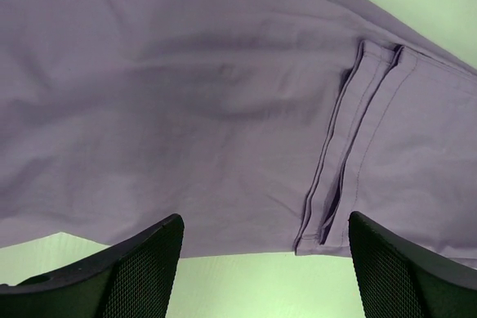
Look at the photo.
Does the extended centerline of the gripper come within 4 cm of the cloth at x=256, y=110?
Yes

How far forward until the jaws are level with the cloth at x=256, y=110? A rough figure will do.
11 cm along the approach axis.

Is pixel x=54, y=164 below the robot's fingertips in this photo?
No.

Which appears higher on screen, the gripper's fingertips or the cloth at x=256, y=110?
In the camera image, the cloth at x=256, y=110 appears higher than the gripper's fingertips.

